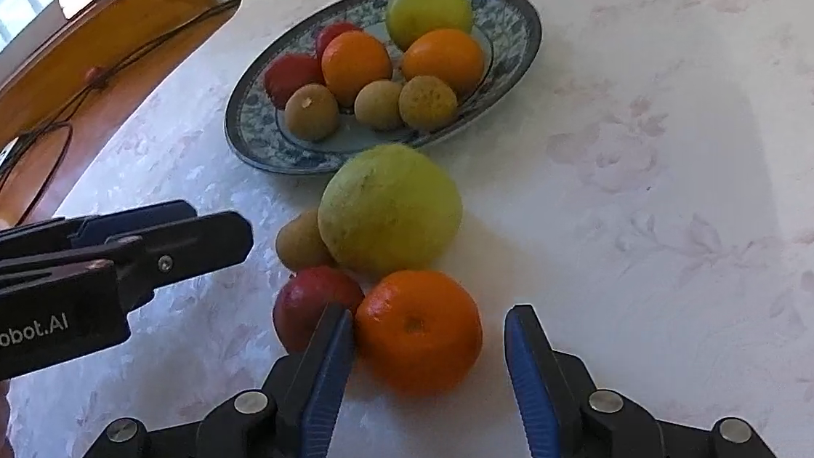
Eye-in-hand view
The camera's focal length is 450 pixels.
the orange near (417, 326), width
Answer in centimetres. 3 cm
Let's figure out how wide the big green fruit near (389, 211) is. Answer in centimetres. 4 cm
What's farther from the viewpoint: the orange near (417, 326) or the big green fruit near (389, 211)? the big green fruit
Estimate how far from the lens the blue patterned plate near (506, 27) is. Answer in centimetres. 23 cm
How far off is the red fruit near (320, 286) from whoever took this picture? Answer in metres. 0.13 m
